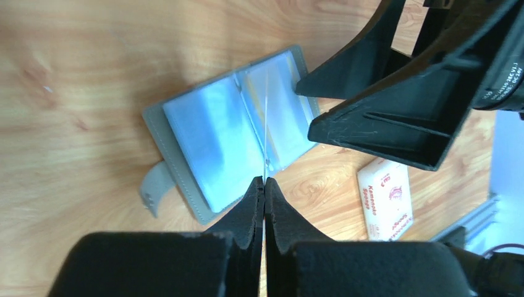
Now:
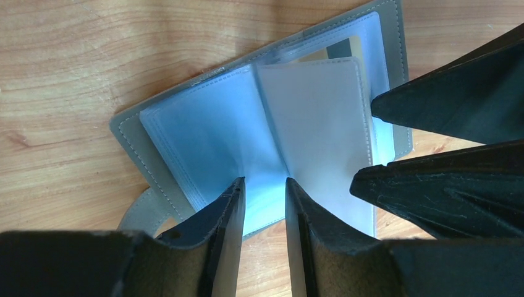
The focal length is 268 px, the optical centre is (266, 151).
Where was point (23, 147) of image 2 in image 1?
[82, 130]
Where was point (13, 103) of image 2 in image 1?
[82, 100]
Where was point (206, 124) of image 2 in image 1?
[199, 115]
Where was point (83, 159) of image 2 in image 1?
[119, 140]
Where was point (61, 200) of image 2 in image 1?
[101, 170]
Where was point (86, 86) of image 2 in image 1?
[126, 92]
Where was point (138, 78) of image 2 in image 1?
[157, 88]
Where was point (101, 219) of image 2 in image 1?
[126, 187]
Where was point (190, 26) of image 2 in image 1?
[188, 60]
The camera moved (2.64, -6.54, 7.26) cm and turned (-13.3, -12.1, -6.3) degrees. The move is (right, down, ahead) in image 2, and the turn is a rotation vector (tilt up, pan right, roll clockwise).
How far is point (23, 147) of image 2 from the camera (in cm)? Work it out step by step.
Same point in image 1: (82, 130)
Lens distortion: small
With the camera's turn undone = (82, 130) rotated by (13.3, 12.1, 6.3) degrees = (155, 55)
Parallax in x = 155 - 23 = 132 px
Pixels from centre = 155 - 266 = -111 px
Depth = (focal length * move right - pixels from centre * move ahead) / parallax = (268 * 2.64 - (-111) * 7.26) / 132 = (707.52 - (-805.86)) / 132 = 1513.38 / 132 = 11.5 cm
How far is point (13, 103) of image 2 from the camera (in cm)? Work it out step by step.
Same point in image 1: (82, 100)
Lens distortion: small
With the camera's turn undone = (82, 100) rotated by (13.3, 12.1, 6.3) degrees = (155, 24)
Parallax in x = 155 - 13 = 142 px
Pixels from centre = 155 - 266 = -111 px
Depth = (focal length * move right - pixels from centre * move ahead) / parallax = (268 * 2.64 - (-111) * 7.26) / 142 = (707.52 - (-805.86)) / 142 = 1513.38 / 142 = 10.7 cm
